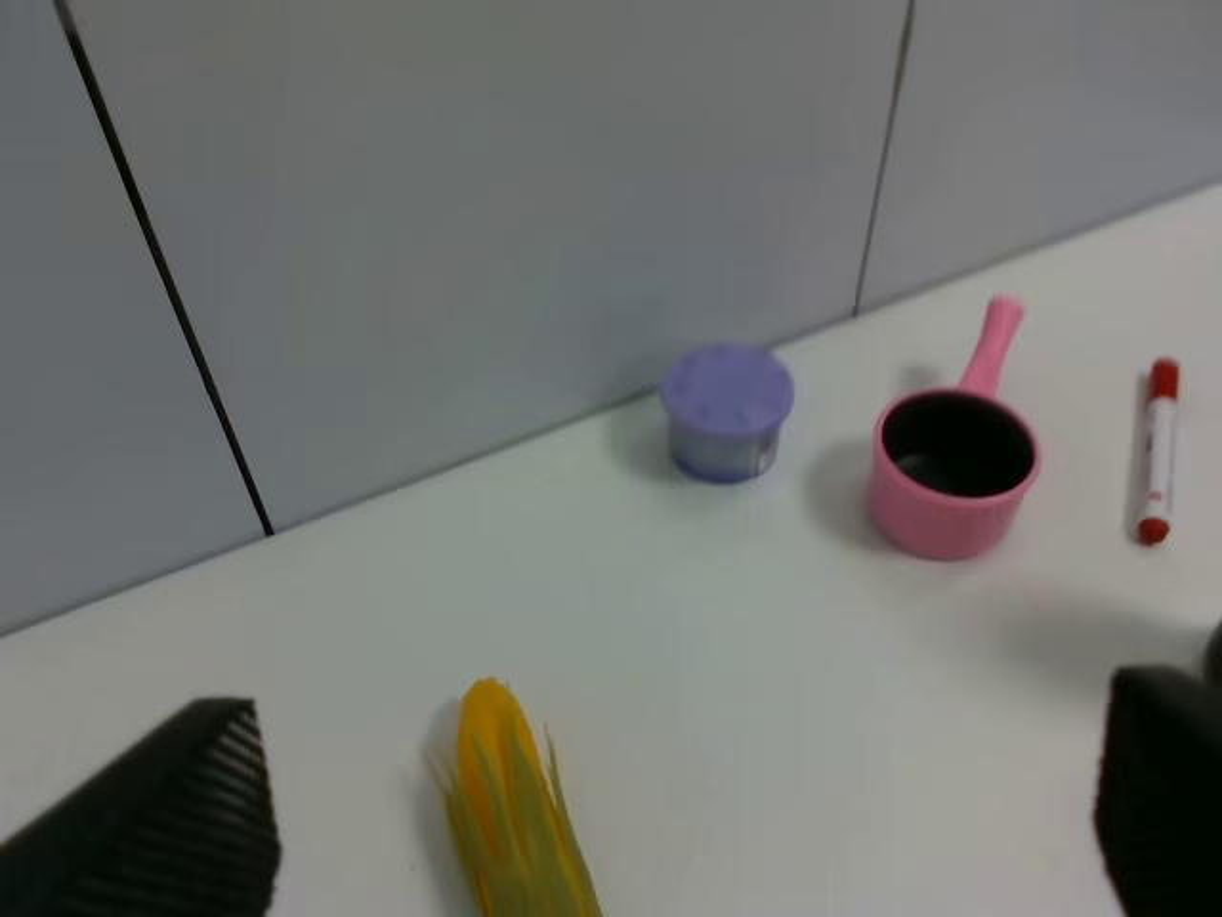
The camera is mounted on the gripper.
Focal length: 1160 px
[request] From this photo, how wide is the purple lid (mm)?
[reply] around 74 mm
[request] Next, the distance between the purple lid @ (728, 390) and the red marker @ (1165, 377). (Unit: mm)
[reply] around 284 mm
